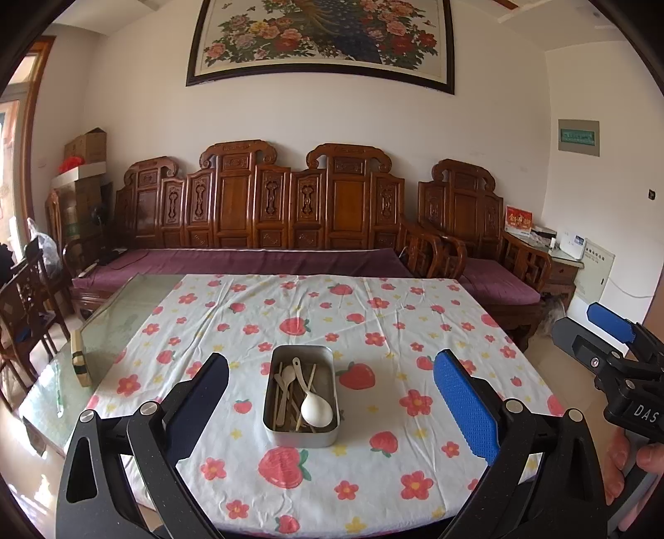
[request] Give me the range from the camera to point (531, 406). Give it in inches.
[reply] 15.6 in
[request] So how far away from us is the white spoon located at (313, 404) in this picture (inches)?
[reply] 15.4 in
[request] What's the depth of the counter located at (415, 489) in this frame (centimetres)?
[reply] 28.2 cm
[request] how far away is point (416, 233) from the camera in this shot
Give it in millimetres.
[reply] 1234 mm
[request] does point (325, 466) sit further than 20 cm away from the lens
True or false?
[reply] true
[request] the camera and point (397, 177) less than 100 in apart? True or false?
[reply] true
